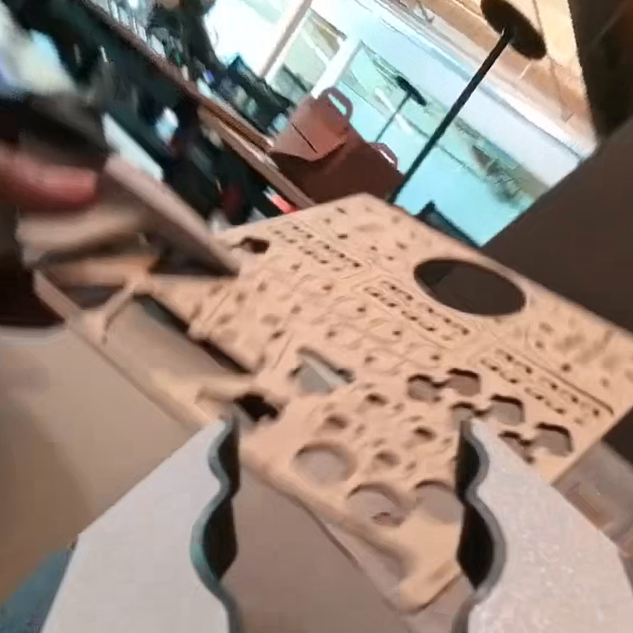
- the spot at 381,586 behind the spot at 412,484 (depth) (centimeters): 19
- depth of the spot at 74,178 (centimeters): 26
- the spot at 486,513 camera distance (centimeters): 9
- the spot at 389,249 camera depth (centimeters): 30
